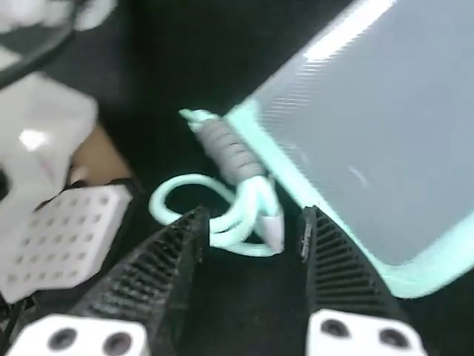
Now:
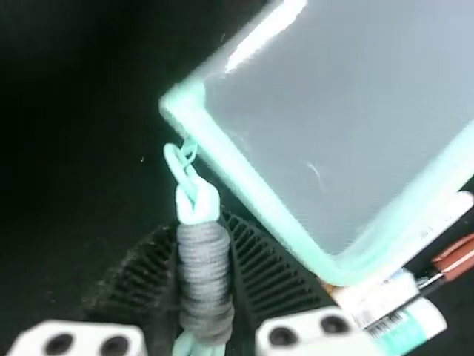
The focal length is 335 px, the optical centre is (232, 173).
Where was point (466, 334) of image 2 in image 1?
out of view
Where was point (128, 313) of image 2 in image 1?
on the gripper
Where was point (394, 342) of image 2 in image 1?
out of view
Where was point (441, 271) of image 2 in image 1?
out of view
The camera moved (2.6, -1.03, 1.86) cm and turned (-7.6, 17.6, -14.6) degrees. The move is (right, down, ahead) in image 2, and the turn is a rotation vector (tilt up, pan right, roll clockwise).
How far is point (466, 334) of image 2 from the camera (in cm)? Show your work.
Same point in image 1: out of view, so can't triangulate
Estimated depth ≈ 20.9 cm
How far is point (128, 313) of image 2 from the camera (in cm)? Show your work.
Same point in image 1: it moves with the camera, so can't triangulate
Estimated depth ≈ 8.3 cm
